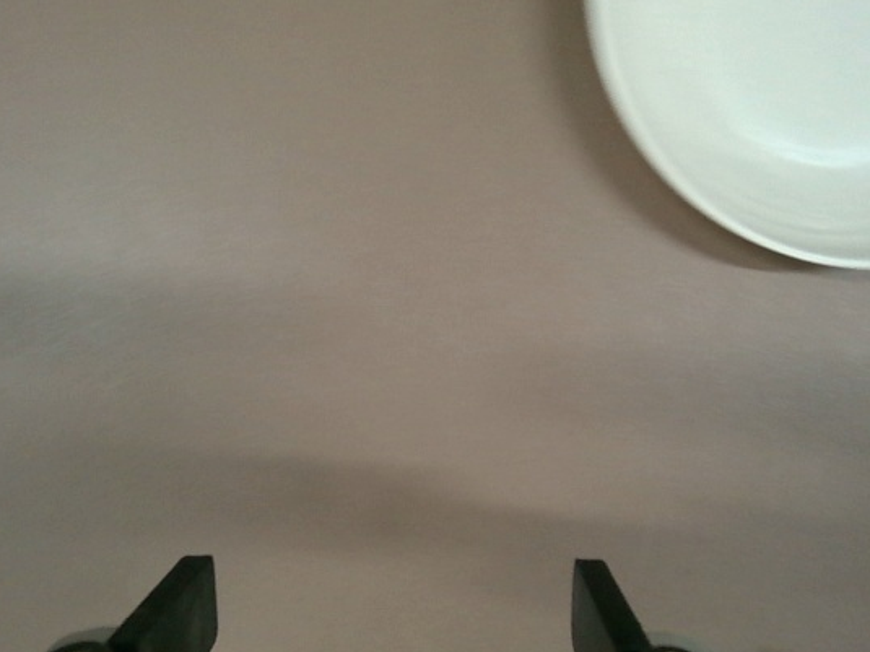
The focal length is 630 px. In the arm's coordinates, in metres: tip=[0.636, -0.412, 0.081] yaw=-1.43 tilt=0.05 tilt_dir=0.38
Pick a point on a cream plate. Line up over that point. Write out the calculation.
Cream plate: at (786, 109)
Spot straight below the gripper: (410, 506)
Gap right in the image ≈ 0.142 m
Gap up in the image ≈ 0.149 m
Image right, in the arm's axes = (cos(yaw), sin(yaw)) = (cos(-1.43), sin(-1.43)) = (0.140, -0.990)
Image up, in the arm's axes = (-sin(yaw), cos(yaw)) = (0.990, 0.140)
Move = gap right × image right + gap up × image up = 0.142 × (0.140, -0.990) + 0.149 × (0.990, 0.140) = (0.167, -0.120) m
New position = tip + move = (0.636, -0.412) + (0.167, -0.120) = (0.803, -0.532) m
Length of the move = √(0.167² + (-0.120)²) = 0.206 m
Lined up before the move (within 0.02 m)? 0.206 ≥ 0.02, so no
